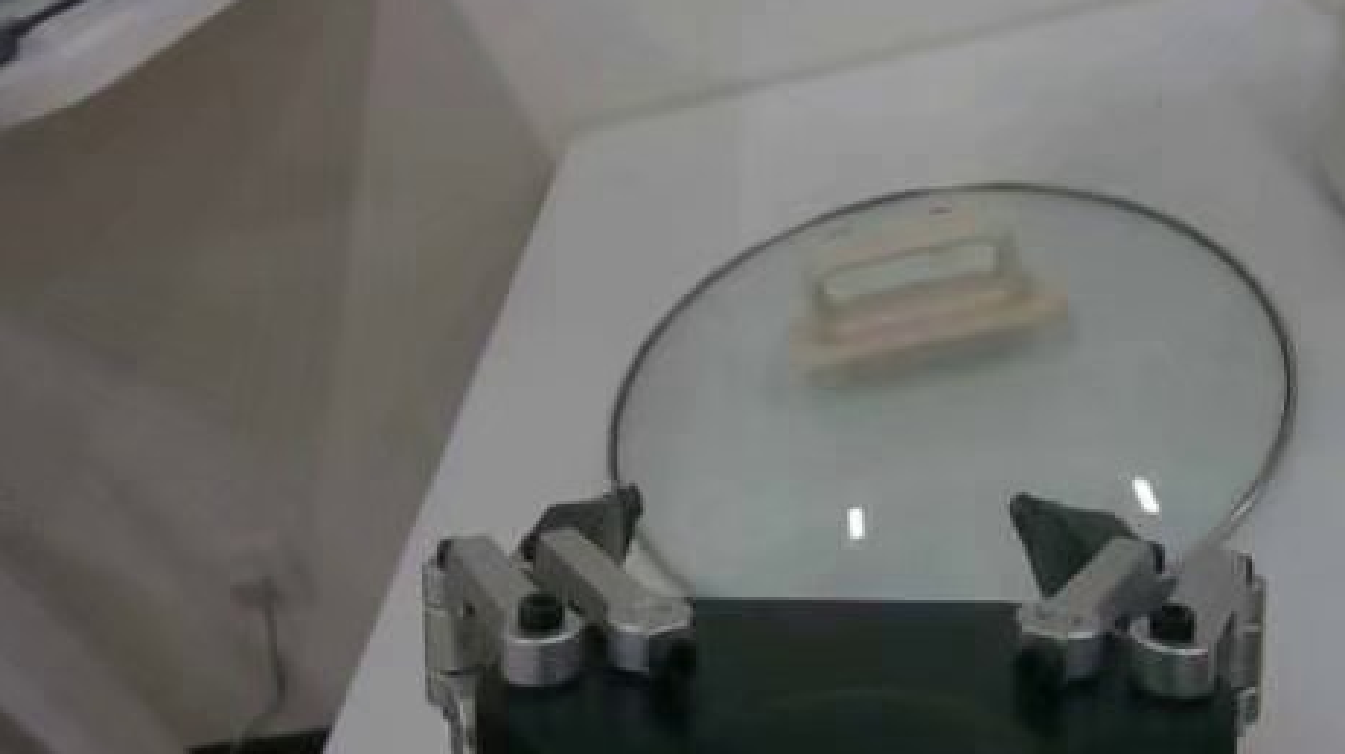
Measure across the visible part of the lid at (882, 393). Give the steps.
Real span ≈ 28.0 cm
Endpoints: (621, 393), (1294, 393)
Span in the image = 1294 - 621 = 673 px
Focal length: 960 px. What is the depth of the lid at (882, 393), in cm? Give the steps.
Distance = focal length * real span / span in the image = 960 * 28.0 / 673 = 39.9 cm
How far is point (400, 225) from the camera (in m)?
0.780
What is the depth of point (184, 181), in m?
0.754
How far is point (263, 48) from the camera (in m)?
0.696
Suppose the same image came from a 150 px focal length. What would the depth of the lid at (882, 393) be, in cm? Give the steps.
Distance = focal length * real span / span in the image = 150 * 28.0 / 673 = 6.2 cm
